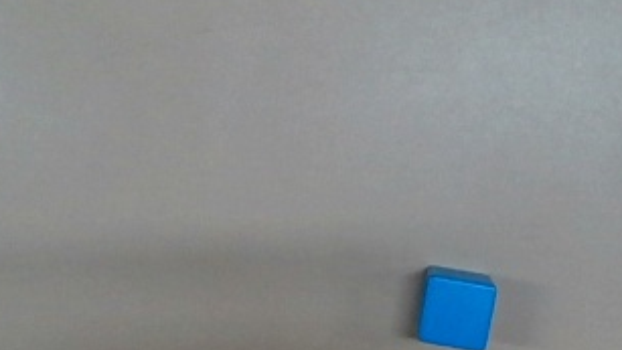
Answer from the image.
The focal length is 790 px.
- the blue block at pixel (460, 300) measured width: 5.1 centimetres
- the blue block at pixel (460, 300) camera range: 56.2 centimetres
